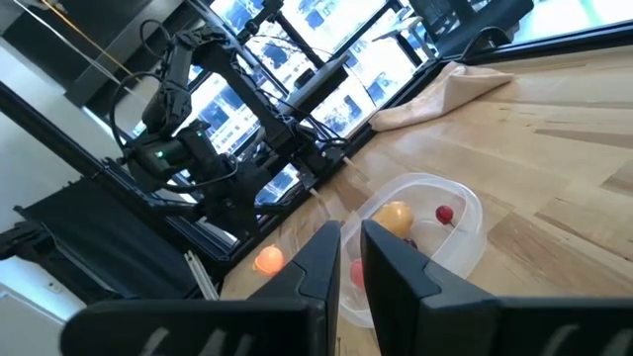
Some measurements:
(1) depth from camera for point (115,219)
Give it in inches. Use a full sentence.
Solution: In this image, the depth of point (115,219) is roughly 97.4 inches.
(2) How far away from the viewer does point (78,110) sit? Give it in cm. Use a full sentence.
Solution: The distance between the lens and point (78,110) is 287.3 centimeters.
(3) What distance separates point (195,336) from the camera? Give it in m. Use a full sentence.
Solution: Measured from the camera, point (195,336) is 0.035 meters away.
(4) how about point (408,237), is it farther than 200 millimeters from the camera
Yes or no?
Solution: Yes.
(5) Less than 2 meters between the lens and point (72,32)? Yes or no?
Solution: No.
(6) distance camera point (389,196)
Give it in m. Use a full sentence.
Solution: Point (389,196) lies at roughly 0.414 meters from the camera.
